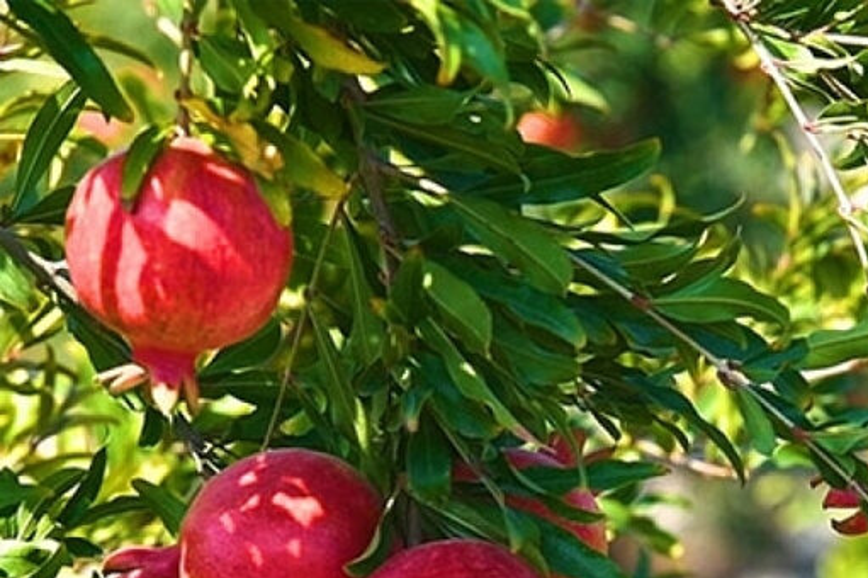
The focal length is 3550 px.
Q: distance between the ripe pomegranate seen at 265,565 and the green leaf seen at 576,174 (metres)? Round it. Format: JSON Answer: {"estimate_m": 0.2}
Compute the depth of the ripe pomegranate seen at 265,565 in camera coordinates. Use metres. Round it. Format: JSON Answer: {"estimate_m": 1.3}
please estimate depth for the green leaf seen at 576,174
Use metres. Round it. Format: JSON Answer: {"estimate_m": 1.3}
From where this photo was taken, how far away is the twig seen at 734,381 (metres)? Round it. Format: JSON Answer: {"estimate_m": 1.3}
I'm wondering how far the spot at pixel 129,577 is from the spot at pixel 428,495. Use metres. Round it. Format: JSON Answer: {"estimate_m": 0.2}
